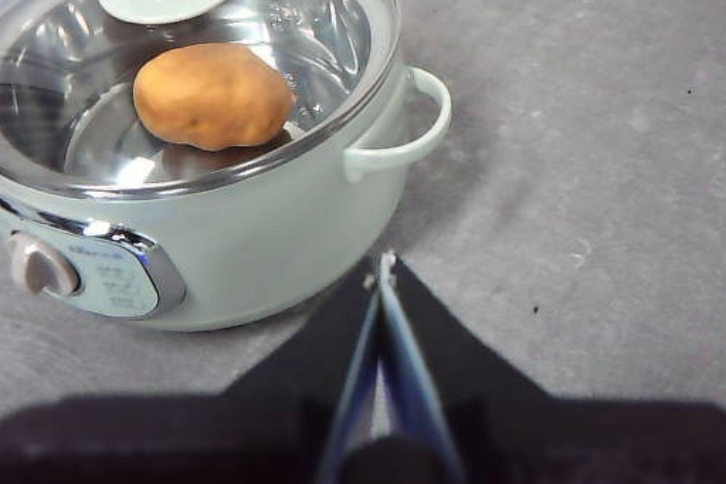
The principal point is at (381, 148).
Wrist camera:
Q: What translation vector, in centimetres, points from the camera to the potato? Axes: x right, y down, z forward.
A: -9.8, -3.0, 36.8
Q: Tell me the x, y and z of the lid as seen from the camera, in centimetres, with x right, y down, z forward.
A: -20.7, -4.8, 39.1
